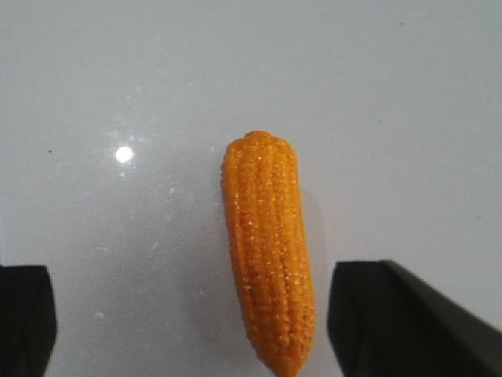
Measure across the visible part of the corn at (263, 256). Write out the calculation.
Actual span ≈ 4.0 cm
Edge pixels: (232, 260), (306, 251)
Span in pixels = √((306 − 232)² + (260 − 251)²) = 75 px
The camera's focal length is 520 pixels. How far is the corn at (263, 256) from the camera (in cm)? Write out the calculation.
Depth = focal length × actual span ÷ span in pixels = 520 × 4.0 ÷ 75 = 27.7 cm
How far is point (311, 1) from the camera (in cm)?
41.2
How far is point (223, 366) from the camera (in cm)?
29.8
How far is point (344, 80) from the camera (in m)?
0.373
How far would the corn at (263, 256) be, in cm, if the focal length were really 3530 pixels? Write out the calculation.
Depth = focal length × actual span ÷ span in pixels = 3530 × 4.0 ÷ 75 = 188.3 cm
